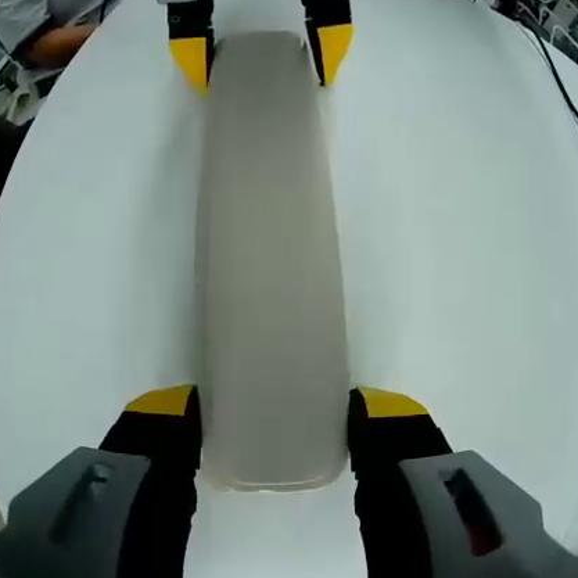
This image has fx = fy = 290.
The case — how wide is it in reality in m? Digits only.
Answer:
0.051
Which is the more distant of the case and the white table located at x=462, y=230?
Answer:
white table
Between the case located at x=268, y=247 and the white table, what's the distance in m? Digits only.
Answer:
0.111
